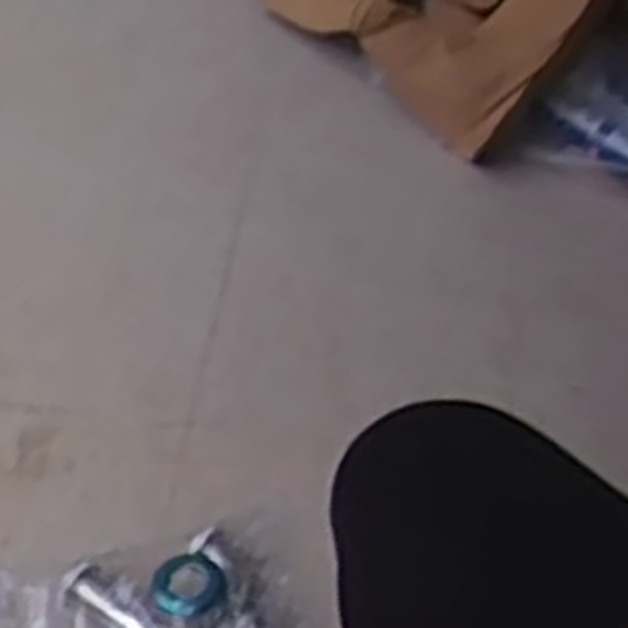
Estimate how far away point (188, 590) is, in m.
1.00
